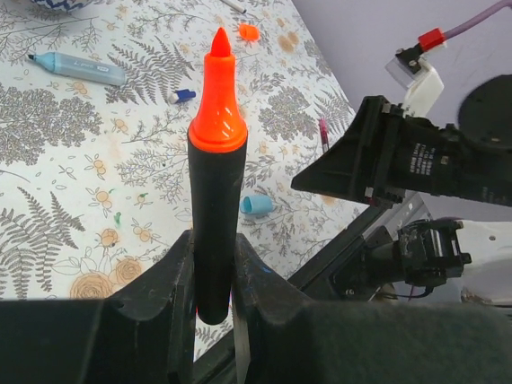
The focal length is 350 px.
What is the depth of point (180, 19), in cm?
52.7
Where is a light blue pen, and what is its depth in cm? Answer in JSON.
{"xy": [61, 64], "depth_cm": 37.5}
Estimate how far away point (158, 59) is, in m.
0.474
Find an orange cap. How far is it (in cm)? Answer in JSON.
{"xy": [217, 130], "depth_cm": 9.0}
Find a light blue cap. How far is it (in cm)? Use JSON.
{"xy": [253, 205], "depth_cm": 45.7}
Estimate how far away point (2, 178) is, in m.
0.318
